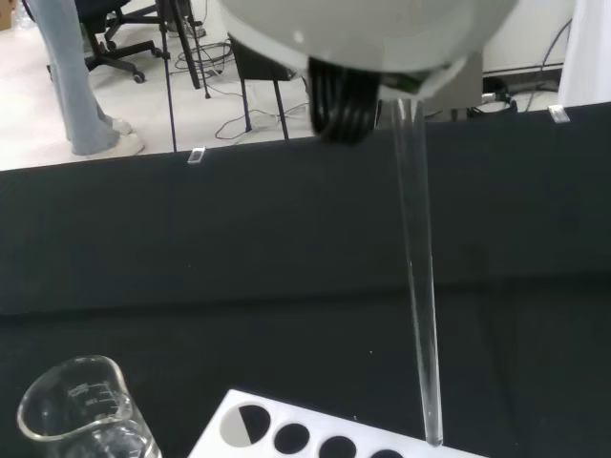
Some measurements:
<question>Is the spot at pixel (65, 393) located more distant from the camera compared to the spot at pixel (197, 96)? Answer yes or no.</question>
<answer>no</answer>
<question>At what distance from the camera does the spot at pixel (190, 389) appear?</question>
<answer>495 mm</answer>
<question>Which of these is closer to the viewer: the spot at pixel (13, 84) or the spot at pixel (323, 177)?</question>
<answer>the spot at pixel (323, 177)</answer>
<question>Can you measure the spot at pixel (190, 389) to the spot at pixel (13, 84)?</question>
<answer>3638 mm</answer>
